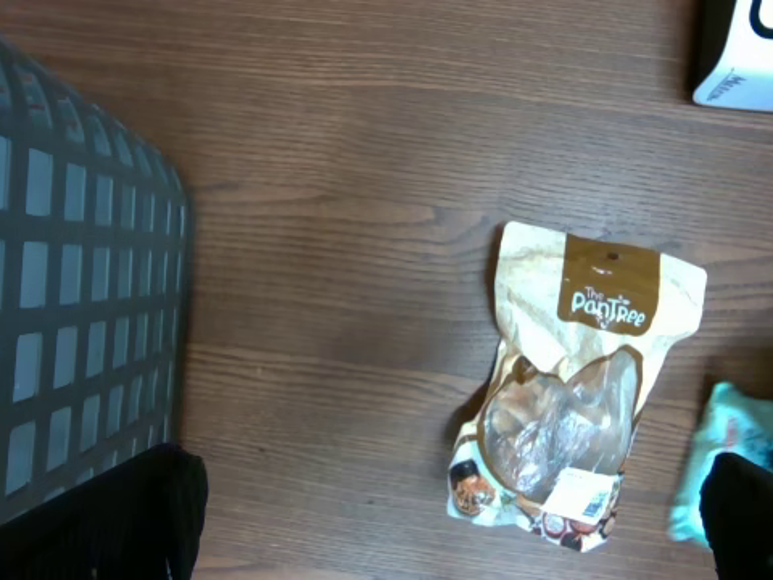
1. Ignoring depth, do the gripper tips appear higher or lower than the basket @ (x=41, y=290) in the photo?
The gripper tips are lower in the photo.
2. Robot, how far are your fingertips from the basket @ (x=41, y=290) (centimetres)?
19.9 centimetres, roughly.
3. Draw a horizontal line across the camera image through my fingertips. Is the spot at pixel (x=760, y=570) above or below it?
In the camera image, the spot at pixel (x=760, y=570) is below the fingertips.
